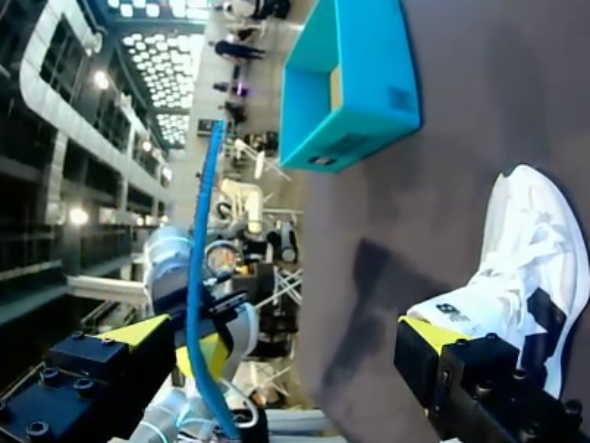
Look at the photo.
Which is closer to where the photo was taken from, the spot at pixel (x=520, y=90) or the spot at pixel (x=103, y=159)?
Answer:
the spot at pixel (x=520, y=90)
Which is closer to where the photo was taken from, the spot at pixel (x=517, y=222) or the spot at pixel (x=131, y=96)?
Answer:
the spot at pixel (x=517, y=222)
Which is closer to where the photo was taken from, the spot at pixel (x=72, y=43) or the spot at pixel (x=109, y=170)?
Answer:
the spot at pixel (x=72, y=43)
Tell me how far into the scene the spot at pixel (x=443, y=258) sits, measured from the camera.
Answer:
0.39 m
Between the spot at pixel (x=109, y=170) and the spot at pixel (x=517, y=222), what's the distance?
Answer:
8.08 m
